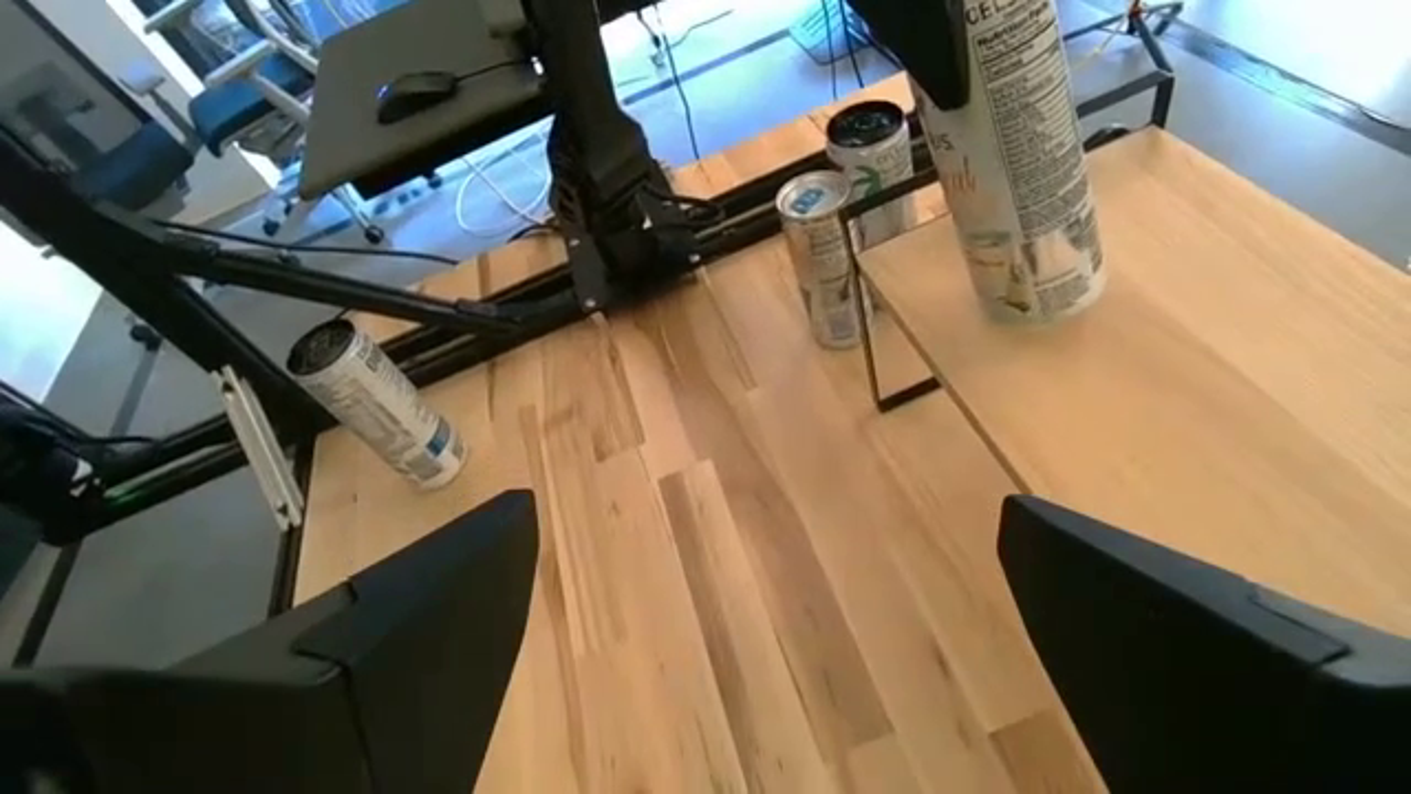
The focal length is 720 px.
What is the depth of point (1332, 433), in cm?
28.1
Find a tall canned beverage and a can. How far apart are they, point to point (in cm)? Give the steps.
Tall canned beverage: at (810, 199), depth: about 50.1 cm
Can: at (340, 365), depth: about 50.1 cm
Difference in the image plane: about 35.0 cm
Depth difference = 50.1 - 50.1 = 0.0 cm
Total distance = sqrt(difference in the image plane^2 + depth difference^2) = sqrt(35.0^2 + 0.0^2) = 35.0 cm
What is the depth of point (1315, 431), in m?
0.283
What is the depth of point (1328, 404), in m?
0.288
